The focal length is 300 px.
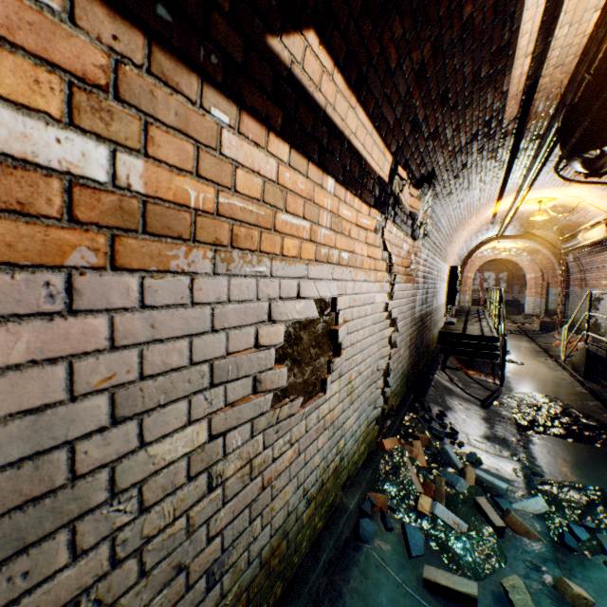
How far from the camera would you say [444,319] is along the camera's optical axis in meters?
10.1

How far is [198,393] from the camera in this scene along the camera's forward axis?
957 mm

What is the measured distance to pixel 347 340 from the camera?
2.11 m

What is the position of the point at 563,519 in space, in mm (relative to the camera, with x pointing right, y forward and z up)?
(2449, 2855, -2030)

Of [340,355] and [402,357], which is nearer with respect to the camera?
[340,355]

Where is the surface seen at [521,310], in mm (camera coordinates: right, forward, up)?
(21605, 30125, -706)

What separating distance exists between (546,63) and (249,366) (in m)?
4.49

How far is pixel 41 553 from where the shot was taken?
24.5 inches

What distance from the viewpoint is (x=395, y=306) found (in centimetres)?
335

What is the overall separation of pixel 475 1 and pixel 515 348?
12.0 meters

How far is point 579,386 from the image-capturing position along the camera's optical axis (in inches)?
279

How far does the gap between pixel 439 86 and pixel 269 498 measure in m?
3.14

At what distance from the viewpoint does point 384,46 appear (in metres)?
1.67

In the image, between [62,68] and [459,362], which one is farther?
[459,362]

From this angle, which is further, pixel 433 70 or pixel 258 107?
pixel 433 70

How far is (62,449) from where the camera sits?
2.09 ft

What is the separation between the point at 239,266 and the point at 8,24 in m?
0.71

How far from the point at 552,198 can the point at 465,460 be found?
850cm

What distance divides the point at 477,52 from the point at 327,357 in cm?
282

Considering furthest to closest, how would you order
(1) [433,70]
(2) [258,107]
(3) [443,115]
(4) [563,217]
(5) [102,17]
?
1. (4) [563,217]
2. (3) [443,115]
3. (1) [433,70]
4. (2) [258,107]
5. (5) [102,17]

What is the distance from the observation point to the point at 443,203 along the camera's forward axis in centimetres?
491

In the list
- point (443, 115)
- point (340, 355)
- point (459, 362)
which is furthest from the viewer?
point (459, 362)

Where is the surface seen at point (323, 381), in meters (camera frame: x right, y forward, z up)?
(0.12, 1.74, -0.45)
